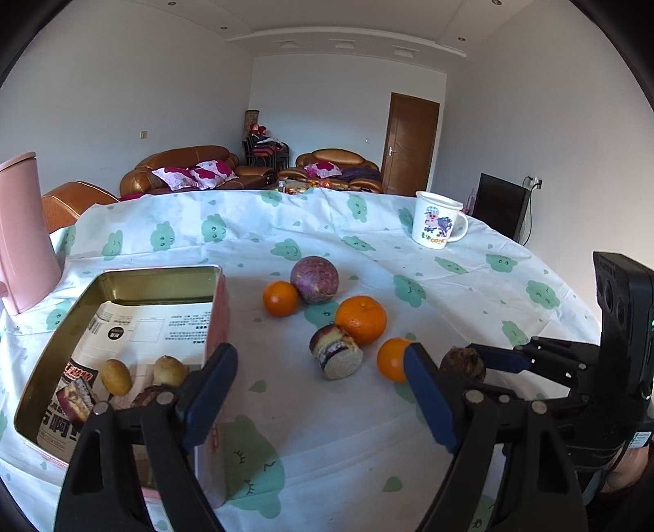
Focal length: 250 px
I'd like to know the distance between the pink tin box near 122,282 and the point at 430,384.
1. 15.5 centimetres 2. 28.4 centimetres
2. 28.4 centimetres

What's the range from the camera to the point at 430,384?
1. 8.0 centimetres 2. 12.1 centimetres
1. 8.0 centimetres

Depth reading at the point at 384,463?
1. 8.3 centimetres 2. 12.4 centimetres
2. 12.4 centimetres

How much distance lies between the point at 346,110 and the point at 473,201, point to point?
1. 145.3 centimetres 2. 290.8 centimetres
2. 290.8 centimetres

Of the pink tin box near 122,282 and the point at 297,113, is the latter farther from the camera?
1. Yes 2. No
1. Yes

